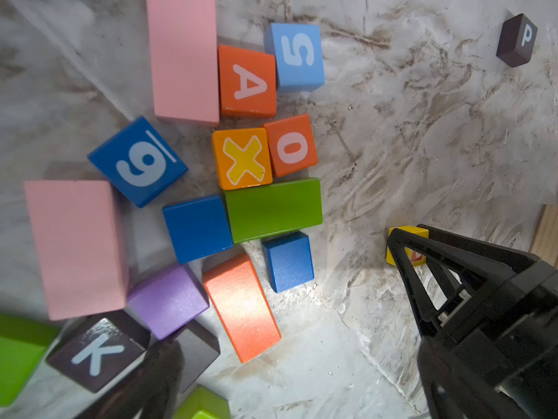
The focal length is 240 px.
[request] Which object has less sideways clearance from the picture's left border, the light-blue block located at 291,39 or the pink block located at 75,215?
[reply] The pink block
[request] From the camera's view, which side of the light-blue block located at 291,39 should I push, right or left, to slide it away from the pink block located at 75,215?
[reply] Left
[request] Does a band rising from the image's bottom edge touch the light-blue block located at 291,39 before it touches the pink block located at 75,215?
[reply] No
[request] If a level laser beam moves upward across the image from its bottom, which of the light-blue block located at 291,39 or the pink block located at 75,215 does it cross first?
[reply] The pink block
